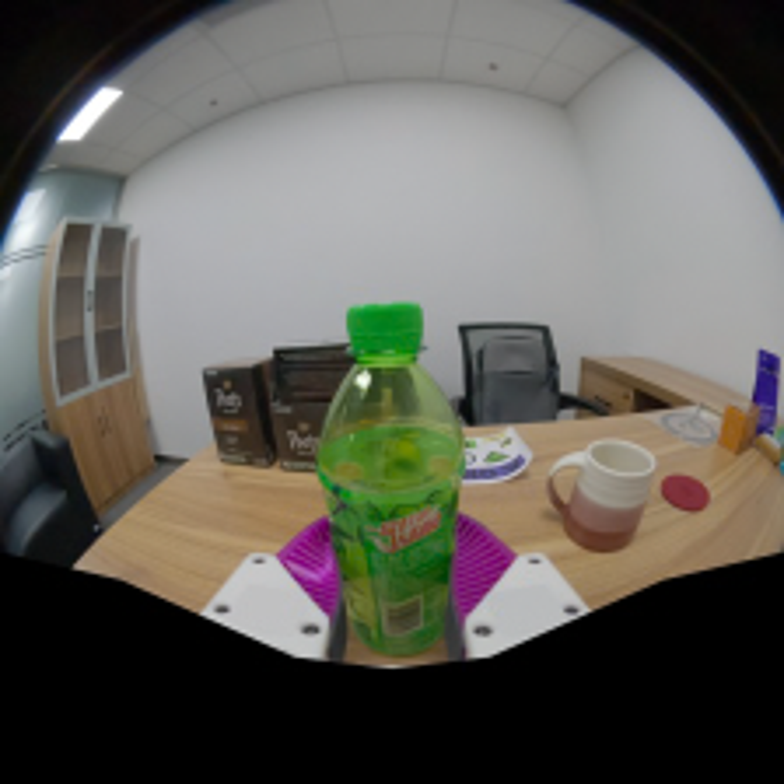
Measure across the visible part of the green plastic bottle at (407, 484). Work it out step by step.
Actual size ≈ 4.6 cm
Edge pixels: (323, 484), (460, 484)
Size in pixels = 460 - 323 = 137 px
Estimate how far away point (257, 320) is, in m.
1.63
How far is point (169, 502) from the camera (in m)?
0.30
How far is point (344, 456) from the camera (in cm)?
9.4
